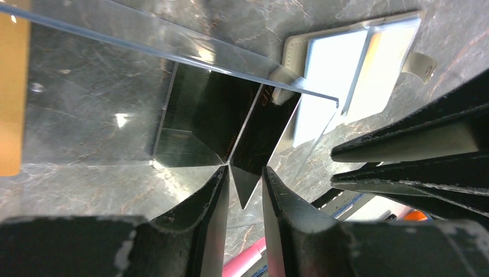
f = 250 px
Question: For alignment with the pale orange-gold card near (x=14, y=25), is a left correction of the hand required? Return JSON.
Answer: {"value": true}

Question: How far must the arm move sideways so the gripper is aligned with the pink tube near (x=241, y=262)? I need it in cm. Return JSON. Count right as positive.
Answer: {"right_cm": -0.7}

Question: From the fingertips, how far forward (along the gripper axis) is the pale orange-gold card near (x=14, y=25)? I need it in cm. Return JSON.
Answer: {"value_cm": 1.7}

